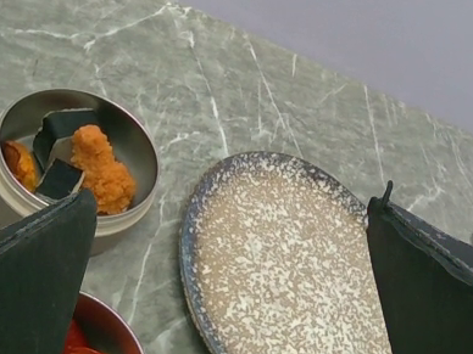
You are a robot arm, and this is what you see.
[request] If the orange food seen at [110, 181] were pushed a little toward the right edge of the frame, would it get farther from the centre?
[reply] no
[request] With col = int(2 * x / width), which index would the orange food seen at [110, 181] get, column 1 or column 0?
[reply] column 0
